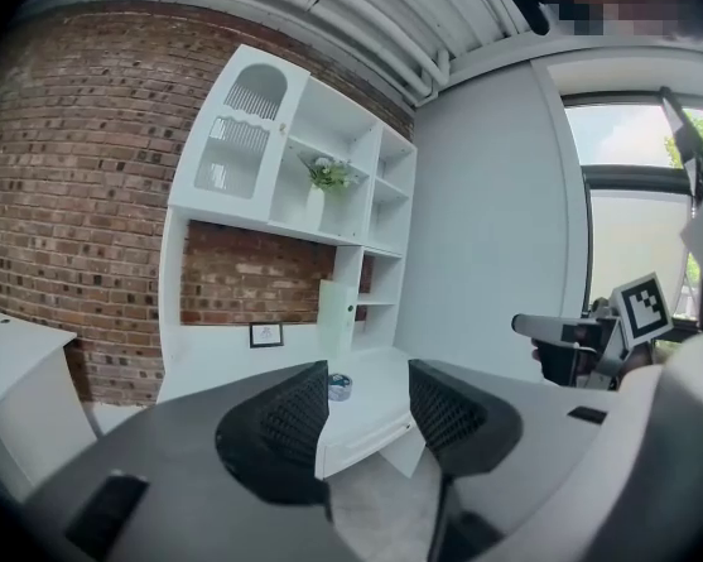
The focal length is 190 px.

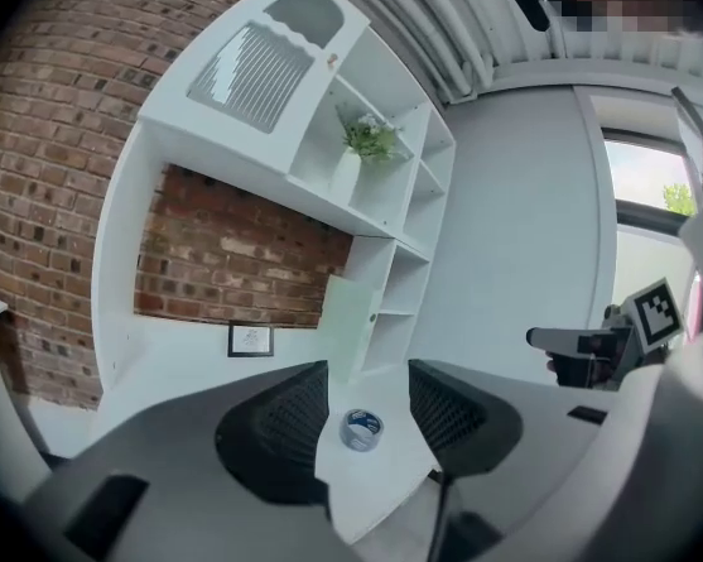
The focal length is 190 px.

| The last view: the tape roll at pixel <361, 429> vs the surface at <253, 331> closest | The tape roll at pixel <361, 429>. |
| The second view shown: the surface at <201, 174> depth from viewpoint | 46 centimeters. |
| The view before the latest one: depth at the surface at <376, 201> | 109 centimeters. |
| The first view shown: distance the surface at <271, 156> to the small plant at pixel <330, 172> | 22 centimeters. |
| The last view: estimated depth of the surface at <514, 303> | 78 centimeters. |
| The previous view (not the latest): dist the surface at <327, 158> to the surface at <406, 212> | 52 centimeters. |
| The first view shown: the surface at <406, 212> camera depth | 98 centimeters. |
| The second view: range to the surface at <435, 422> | 7 centimeters. |
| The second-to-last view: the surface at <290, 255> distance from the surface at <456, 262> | 97 centimeters. |
